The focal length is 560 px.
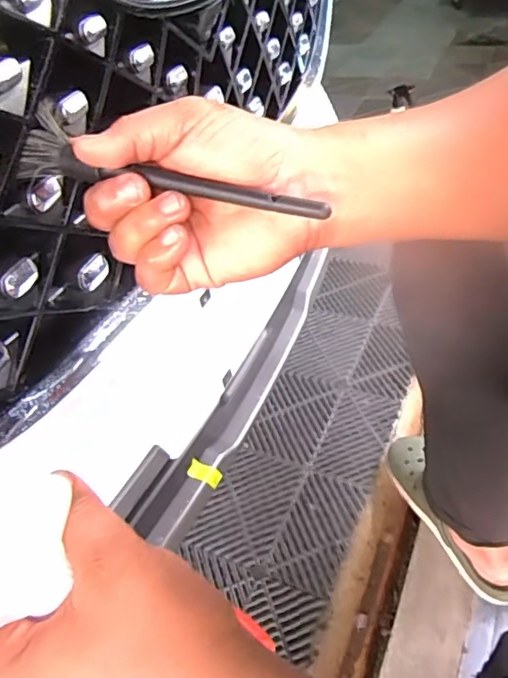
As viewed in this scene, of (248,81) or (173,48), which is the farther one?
(248,81)

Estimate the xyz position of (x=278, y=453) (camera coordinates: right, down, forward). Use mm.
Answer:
(47, 212, 1052)

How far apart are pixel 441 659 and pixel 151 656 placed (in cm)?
71.4

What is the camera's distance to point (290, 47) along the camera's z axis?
65.8cm

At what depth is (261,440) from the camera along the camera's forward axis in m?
1.075

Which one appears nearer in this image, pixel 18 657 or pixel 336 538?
pixel 18 657

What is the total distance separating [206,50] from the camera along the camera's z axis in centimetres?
46.9

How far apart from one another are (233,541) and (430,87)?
215.1 cm

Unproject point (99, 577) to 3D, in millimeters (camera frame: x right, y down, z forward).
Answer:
(-61, 95, 229)

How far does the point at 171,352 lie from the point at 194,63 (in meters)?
0.287

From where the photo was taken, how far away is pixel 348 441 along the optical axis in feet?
3.486

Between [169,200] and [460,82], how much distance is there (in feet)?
8.072

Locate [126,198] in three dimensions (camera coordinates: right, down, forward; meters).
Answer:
(-0.069, -0.077, 0.303)

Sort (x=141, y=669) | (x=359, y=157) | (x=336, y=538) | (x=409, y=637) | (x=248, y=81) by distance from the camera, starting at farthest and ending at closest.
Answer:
1. (x=336, y=538)
2. (x=409, y=637)
3. (x=248, y=81)
4. (x=359, y=157)
5. (x=141, y=669)

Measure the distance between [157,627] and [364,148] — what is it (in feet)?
0.838

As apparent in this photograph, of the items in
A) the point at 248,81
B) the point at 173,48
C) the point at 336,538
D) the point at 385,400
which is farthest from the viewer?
the point at 385,400

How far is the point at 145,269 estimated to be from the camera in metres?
0.307

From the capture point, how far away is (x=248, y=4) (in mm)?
519

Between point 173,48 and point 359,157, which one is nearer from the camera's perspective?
point 359,157

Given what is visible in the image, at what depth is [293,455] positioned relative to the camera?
104.6 cm

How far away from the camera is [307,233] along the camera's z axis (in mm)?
307

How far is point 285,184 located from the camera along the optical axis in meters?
0.297
